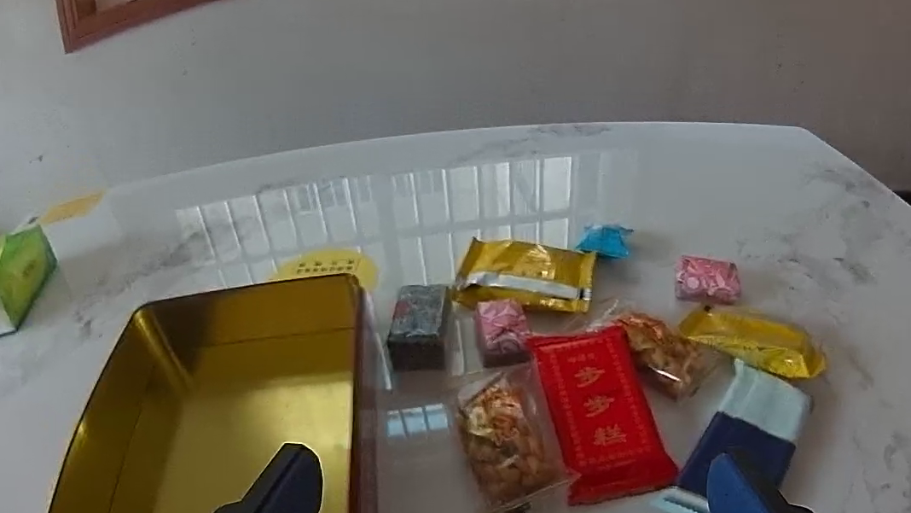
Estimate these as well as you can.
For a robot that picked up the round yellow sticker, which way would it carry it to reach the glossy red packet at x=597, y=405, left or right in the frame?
Right.
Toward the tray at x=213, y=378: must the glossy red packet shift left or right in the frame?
Left.
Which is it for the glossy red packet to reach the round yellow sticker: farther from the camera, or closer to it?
Farther.
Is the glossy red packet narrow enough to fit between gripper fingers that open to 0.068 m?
Yes.
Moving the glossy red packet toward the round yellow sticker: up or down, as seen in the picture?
Up.
